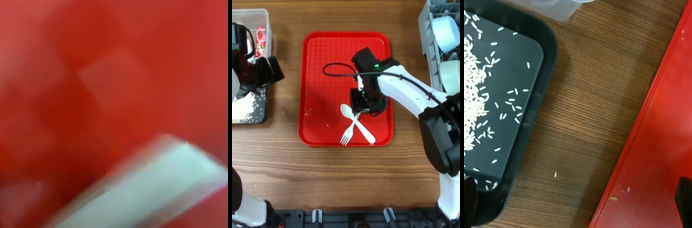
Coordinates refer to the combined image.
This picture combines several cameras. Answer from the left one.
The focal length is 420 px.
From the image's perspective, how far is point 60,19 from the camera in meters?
0.077

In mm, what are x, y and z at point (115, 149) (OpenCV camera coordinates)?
(0, 7, 92)

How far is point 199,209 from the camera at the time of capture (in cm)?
9.9

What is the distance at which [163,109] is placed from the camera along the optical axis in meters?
0.086

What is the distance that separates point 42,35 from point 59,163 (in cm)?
3.1

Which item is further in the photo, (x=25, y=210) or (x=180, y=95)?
(x=25, y=210)

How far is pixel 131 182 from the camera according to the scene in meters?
0.094

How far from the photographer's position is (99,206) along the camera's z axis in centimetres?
9.5

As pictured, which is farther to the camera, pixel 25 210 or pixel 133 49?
pixel 25 210

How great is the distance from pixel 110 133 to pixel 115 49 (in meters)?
0.020

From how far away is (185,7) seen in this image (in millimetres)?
75

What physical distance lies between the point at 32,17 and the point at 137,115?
0.029 metres

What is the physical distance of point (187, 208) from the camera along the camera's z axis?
0.325 ft

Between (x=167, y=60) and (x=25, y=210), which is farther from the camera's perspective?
(x=25, y=210)

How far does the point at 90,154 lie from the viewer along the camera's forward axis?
9.4 cm

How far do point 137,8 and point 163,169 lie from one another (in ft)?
0.117

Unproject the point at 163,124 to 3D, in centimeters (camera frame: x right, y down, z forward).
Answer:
(0.9, 0.2, 8.8)
